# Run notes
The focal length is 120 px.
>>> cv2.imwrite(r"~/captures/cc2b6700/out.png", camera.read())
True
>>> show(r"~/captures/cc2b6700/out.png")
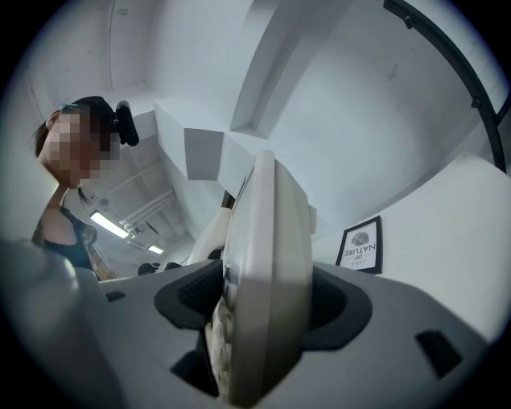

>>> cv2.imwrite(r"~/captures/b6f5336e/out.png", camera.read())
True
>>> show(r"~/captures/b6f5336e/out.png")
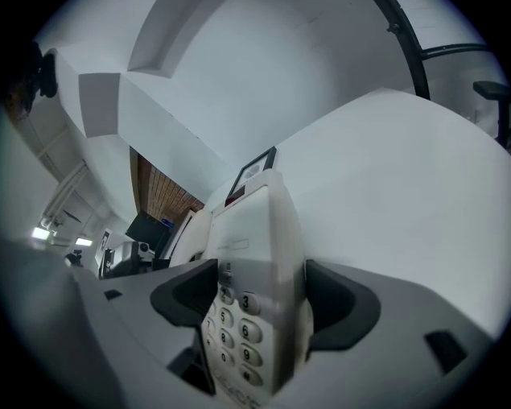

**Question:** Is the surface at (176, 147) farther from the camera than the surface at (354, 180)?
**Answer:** yes

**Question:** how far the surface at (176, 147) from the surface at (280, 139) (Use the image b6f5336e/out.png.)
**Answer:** 44.0 cm

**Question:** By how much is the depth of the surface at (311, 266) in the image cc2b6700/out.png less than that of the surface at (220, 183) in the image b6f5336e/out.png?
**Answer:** 50.3 cm

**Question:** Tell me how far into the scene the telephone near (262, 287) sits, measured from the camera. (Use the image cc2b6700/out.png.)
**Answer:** 5.3 cm

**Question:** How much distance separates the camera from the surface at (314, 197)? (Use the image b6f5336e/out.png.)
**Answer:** 16.0 cm

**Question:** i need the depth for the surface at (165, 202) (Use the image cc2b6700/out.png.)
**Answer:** 233.1 cm

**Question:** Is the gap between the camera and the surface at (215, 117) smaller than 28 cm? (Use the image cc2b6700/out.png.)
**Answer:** no

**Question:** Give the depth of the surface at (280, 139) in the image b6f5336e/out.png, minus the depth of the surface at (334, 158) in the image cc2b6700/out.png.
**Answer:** -9.9 cm

